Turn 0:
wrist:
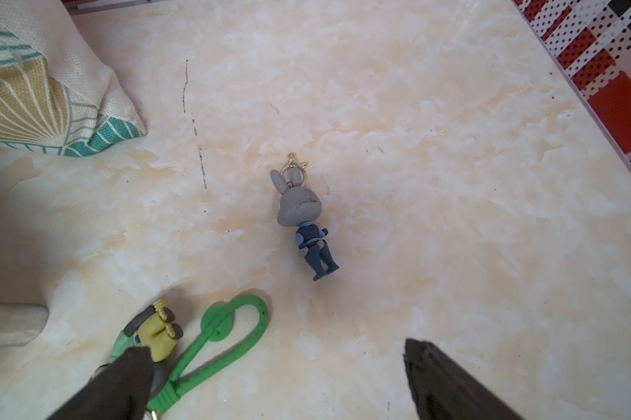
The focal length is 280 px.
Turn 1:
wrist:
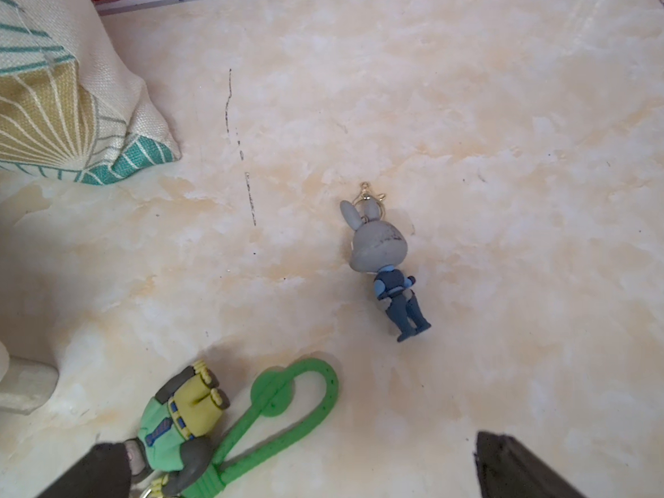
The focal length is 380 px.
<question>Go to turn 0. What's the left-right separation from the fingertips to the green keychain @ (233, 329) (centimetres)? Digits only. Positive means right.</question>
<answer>-3.2</answer>
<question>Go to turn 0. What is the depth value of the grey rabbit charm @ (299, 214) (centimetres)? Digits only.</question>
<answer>20.1</answer>
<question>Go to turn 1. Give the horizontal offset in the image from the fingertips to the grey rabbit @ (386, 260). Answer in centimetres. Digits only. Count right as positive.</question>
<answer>+4.7</answer>
